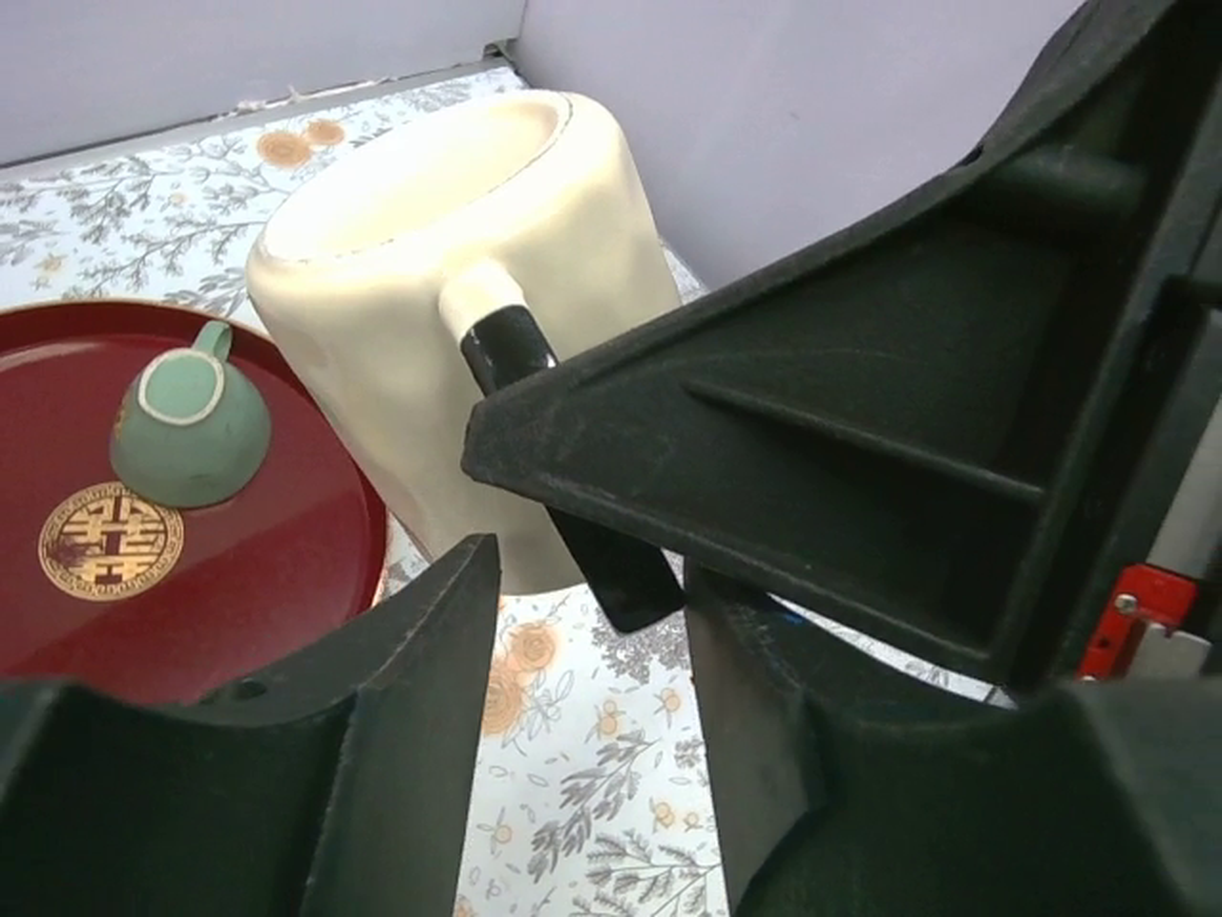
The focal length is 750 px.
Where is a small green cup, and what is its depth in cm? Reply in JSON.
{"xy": [193, 428], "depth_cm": 40.4}
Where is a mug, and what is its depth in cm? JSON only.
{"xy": [493, 199], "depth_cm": 12.4}
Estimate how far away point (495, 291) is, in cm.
12.3
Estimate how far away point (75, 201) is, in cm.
51.0
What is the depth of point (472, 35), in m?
0.714
